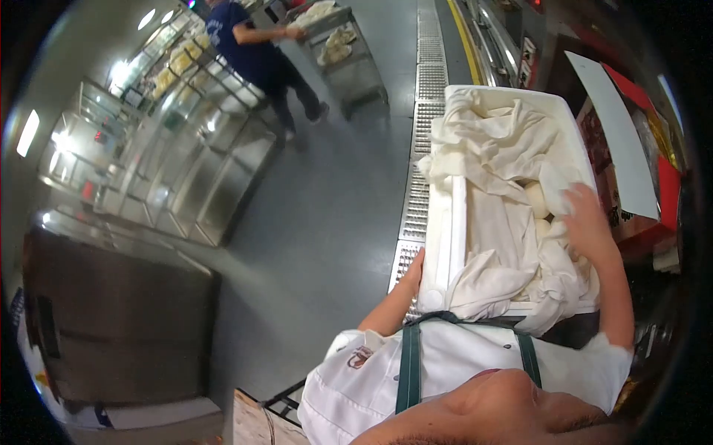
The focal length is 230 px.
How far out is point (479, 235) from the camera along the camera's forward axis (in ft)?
1.243

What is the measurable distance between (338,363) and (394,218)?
1.216 meters

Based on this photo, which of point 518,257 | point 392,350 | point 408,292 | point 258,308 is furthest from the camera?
point 258,308

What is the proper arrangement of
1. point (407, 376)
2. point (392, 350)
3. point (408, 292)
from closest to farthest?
point (407, 376) < point (392, 350) < point (408, 292)

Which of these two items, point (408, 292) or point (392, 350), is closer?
point (392, 350)

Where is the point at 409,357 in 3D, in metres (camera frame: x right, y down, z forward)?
(0.075, 0.157, 0.238)

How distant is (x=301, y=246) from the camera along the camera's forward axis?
4.964ft

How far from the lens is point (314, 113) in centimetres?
170.9

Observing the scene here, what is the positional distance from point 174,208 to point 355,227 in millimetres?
1650

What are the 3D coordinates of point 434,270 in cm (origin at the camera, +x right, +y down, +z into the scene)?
(21.6, 10.5, 53.0)

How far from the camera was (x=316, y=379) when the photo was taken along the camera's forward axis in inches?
9.08

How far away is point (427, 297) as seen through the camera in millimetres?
523

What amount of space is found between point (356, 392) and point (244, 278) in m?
1.674

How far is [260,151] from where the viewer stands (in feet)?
5.940

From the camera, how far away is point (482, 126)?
389 mm

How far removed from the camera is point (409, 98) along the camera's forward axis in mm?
1571

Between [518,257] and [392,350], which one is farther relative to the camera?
[518,257]

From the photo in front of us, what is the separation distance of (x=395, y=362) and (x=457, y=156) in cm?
36.4

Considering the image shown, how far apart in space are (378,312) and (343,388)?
0.838 feet

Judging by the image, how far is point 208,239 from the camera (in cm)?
168.5

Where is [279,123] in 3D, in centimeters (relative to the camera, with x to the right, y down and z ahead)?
(-57.5, -89.4, 174.6)

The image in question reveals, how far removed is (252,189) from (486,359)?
1852 millimetres

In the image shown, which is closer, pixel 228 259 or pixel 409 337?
pixel 409 337
